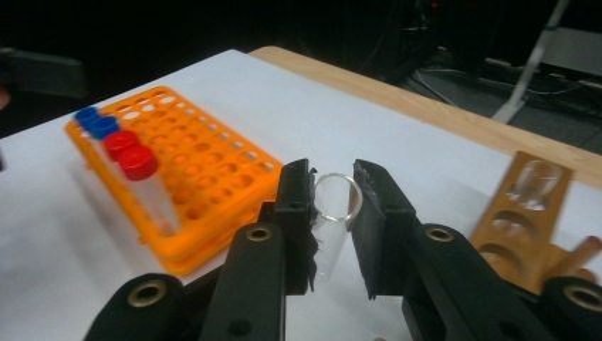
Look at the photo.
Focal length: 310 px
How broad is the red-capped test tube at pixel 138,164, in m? roughly 0.017 meters
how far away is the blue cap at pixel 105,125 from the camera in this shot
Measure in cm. The depth is 19.9 centimeters.
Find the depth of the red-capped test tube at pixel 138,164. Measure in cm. 17.2 centimeters from the camera.
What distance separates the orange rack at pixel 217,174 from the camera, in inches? 10.6 inches from the camera.
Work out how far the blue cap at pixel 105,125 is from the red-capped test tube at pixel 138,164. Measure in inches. Estimated: 2.1 inches.
